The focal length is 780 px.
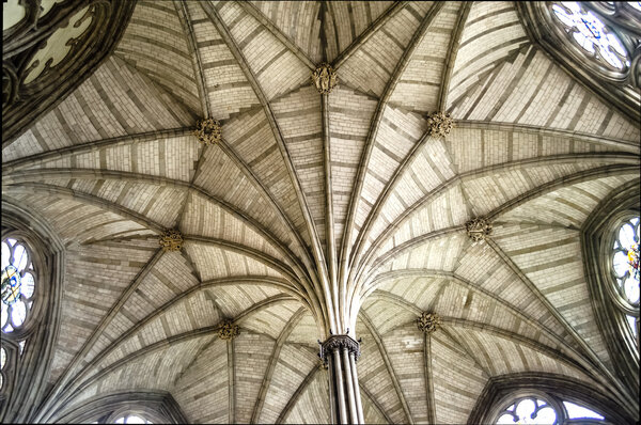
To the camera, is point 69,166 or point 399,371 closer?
point 69,166

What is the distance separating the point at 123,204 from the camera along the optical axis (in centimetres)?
1953

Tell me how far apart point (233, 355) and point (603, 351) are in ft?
33.8

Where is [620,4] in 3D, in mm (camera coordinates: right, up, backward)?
(6532, 4529, -16969)

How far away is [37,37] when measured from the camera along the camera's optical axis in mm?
15344

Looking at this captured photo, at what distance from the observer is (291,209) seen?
19500 millimetres

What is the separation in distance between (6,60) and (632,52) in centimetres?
1324

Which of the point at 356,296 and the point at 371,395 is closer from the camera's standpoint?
the point at 356,296

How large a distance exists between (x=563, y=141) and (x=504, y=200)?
7.71 feet

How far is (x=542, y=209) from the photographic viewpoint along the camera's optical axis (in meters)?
20.2

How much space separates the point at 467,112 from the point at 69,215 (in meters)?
10.1

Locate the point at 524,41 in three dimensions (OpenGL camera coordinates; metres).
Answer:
(4.75, 4.01, -18.19)

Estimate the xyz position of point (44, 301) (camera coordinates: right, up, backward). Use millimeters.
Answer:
(-6967, -2251, -19641)

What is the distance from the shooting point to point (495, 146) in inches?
763

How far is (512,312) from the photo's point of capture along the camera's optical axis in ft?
69.1

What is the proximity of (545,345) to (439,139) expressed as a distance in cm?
630

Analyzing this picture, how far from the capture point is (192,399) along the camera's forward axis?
903 inches

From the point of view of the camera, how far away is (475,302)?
21.7m

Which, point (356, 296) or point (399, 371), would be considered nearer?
point (356, 296)

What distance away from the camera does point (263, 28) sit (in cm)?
1809

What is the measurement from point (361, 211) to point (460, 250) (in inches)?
130
